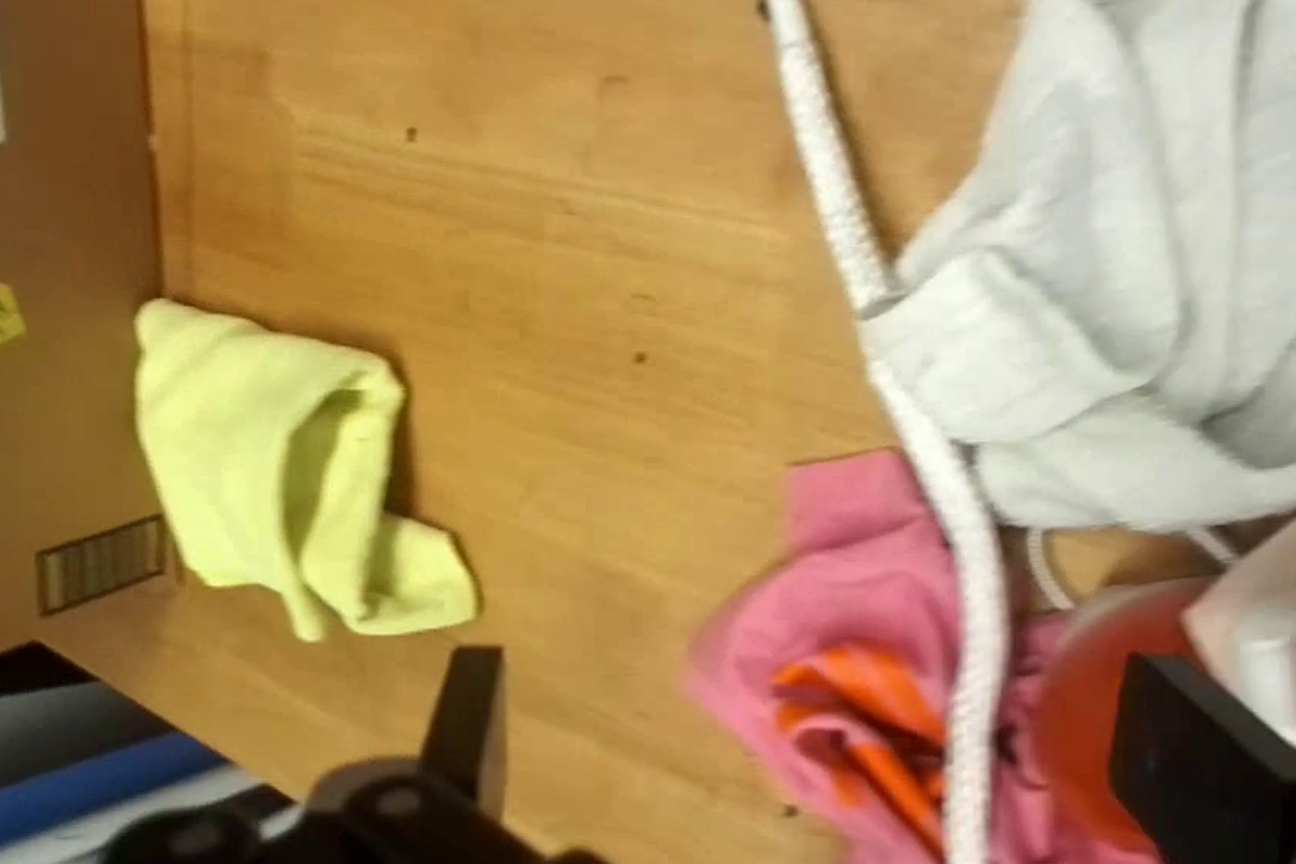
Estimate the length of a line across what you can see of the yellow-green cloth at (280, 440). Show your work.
Actual span ≈ 16.4 cm
Endpoints: (235, 317), (348, 626)
Apparent span = sqrt((348 - 235)^2 + (626 - 317)^2) = 329 px
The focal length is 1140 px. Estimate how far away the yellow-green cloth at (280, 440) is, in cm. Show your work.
Distance = focal length * actual span / apparent span = 1140 * 16.4 / 329 = 56.8 cm
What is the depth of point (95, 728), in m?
1.47
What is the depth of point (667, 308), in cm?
45.2
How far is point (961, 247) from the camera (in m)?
0.32
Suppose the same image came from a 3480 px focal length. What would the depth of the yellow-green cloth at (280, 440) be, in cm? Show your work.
Distance = focal length * actual span / apparent span = 3480 * 16.4 / 329 = 173.5 cm
